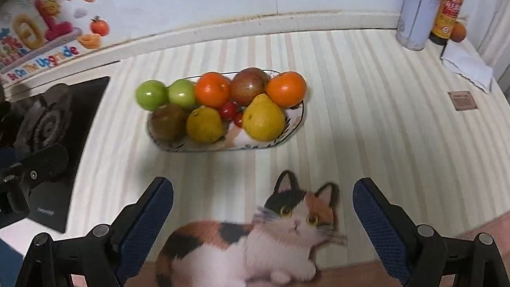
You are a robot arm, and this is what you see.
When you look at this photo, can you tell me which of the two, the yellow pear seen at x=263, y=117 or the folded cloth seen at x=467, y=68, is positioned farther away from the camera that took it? the folded cloth
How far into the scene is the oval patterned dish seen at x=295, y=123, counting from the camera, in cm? 37.2 cm
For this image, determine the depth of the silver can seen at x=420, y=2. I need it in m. 0.373 m
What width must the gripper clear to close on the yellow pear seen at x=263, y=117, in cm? 6.2 cm
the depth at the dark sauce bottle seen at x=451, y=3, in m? 0.374 m
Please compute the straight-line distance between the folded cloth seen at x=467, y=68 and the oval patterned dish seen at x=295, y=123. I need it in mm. 440 mm
